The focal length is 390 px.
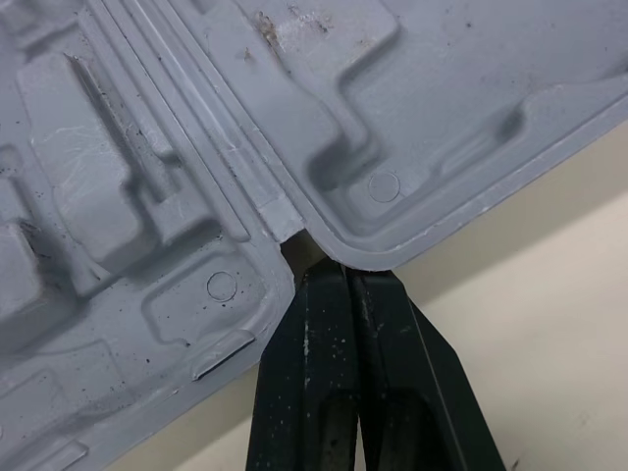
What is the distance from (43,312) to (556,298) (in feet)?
0.441

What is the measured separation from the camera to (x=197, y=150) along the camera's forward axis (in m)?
0.093

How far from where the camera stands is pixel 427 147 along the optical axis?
96 mm

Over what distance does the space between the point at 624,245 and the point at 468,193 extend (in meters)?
0.058

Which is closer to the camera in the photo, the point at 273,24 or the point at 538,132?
the point at 538,132

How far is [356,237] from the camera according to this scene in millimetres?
86

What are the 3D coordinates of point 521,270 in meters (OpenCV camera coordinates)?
(0.057, 0.008, 0.104)

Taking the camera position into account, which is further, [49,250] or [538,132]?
[49,250]

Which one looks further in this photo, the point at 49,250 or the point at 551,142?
the point at 49,250

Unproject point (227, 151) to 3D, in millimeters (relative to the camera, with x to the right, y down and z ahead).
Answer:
(-21, -21, 92)

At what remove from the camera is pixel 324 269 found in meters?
0.085

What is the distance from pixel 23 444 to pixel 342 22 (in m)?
0.136

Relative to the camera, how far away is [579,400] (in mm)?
97

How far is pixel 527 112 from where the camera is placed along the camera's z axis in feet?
0.269

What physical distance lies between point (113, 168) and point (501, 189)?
0.299ft

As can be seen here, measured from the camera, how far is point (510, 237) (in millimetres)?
105

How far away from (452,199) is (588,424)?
6.9cm

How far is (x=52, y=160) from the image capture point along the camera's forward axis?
0.324ft

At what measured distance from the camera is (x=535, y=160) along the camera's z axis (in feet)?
0.255

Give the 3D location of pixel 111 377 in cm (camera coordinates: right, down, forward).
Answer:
(-5.3, 3.5, 9.8)
